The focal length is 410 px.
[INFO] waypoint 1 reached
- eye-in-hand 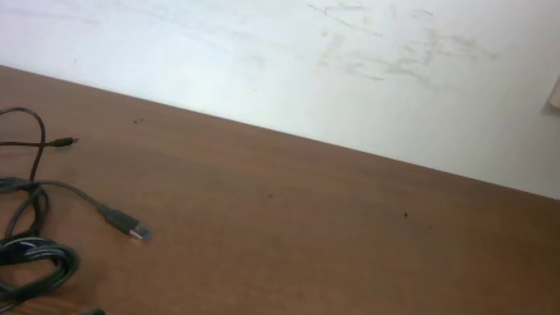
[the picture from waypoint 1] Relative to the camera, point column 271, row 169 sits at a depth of 52.2 centimetres.
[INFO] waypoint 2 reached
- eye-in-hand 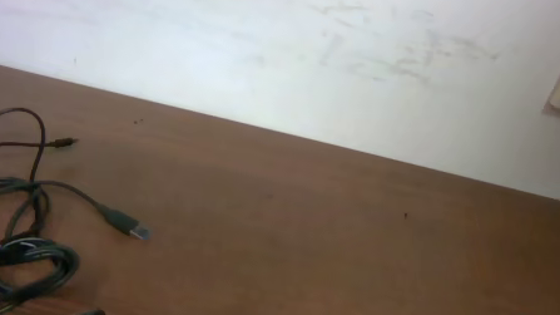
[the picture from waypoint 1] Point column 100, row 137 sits 50.5 centimetres from the camera.
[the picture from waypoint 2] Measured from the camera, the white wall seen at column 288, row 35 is 57.1 centimetres away.
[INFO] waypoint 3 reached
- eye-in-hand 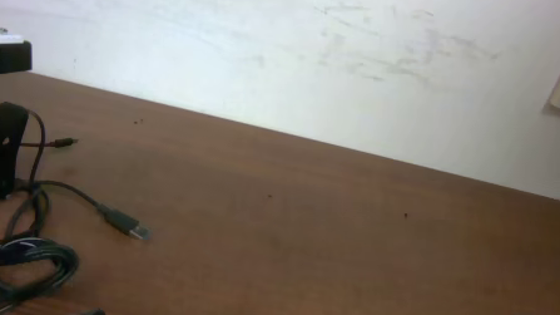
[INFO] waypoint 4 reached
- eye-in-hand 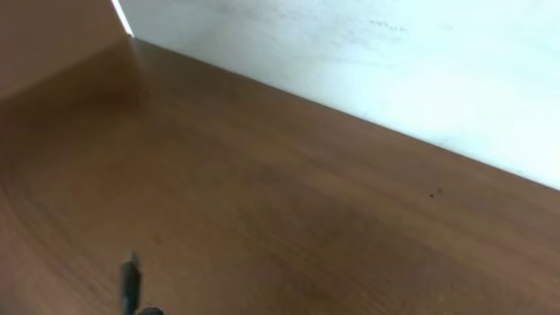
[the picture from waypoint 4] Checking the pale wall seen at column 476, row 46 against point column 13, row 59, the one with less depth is the pale wall seen at column 476, row 46.
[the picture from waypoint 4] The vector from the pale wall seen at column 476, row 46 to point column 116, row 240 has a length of 46.8 centimetres.
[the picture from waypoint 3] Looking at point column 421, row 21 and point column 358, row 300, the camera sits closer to point column 358, row 300.
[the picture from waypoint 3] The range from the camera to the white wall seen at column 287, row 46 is 57.7 centimetres.
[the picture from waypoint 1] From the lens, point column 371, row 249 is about 41.1 centimetres away.
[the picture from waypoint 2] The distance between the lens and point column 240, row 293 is 32.4 centimetres.
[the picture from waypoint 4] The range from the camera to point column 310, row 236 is 45.1 centimetres.
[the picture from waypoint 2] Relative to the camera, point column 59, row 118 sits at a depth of 53.0 centimetres.
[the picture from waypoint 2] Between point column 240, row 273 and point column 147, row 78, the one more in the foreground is point column 240, row 273.
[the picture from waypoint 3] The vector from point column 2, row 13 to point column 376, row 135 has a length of 56.0 centimetres.
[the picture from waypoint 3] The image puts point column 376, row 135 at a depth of 61.7 centimetres.
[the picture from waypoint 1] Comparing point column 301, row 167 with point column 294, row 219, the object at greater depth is point column 301, row 167.
